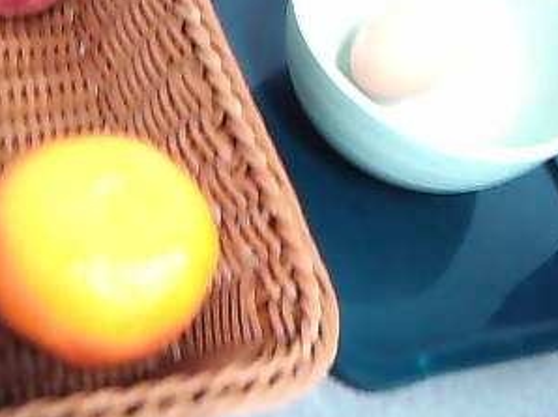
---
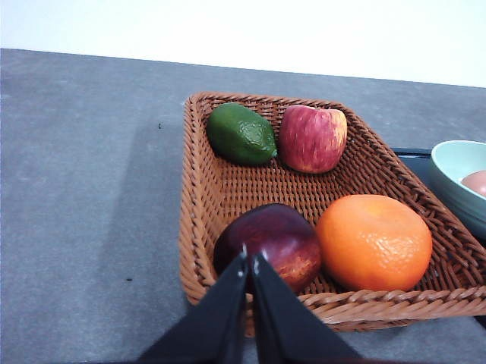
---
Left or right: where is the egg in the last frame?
right
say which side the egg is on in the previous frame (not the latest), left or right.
right
